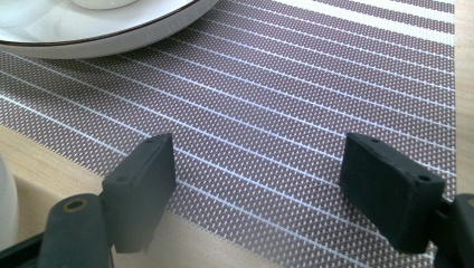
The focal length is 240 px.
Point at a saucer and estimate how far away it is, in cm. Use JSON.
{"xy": [56, 30], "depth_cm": 14.5}
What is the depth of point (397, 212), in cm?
6.5
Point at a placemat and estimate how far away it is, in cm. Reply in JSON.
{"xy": [285, 74], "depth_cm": 13.6}
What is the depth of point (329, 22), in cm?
15.7
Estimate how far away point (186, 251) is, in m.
0.09
